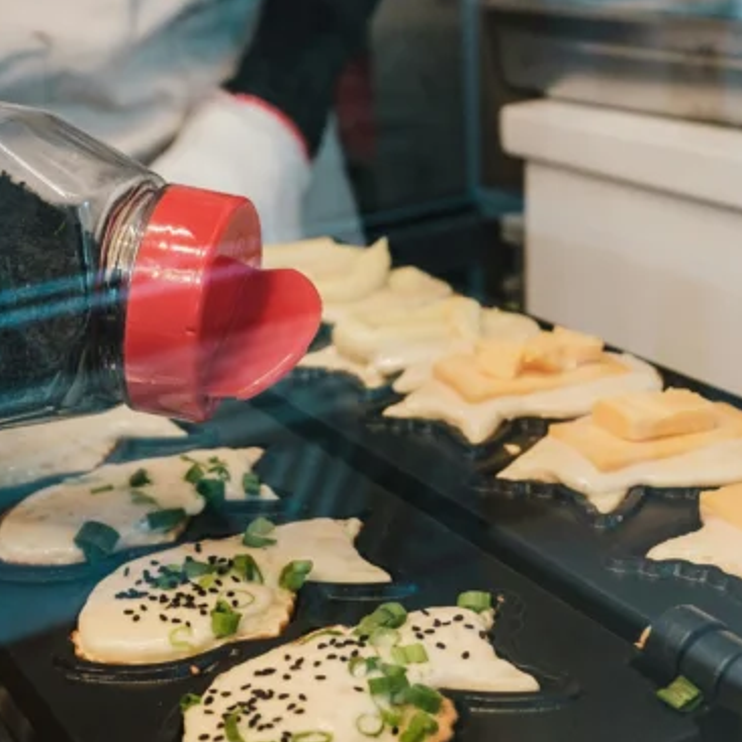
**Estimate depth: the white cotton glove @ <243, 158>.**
0.968 m

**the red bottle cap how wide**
0.074 m

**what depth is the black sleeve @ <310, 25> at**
1.076 m

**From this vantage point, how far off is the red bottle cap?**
0.690 m

